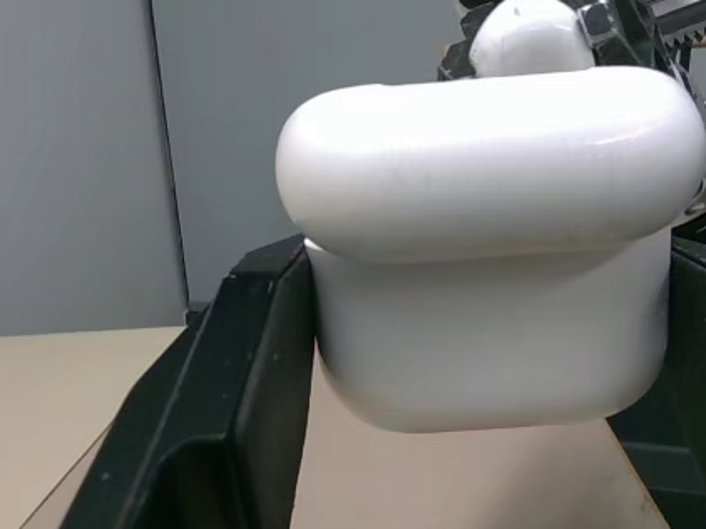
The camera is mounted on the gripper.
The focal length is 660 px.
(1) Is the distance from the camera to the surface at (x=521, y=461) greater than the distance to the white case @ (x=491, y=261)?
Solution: Yes.
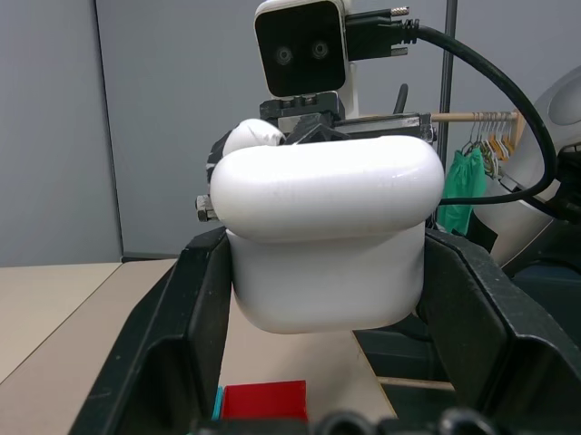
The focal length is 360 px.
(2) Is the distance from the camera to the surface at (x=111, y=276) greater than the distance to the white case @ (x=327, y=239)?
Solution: Yes.
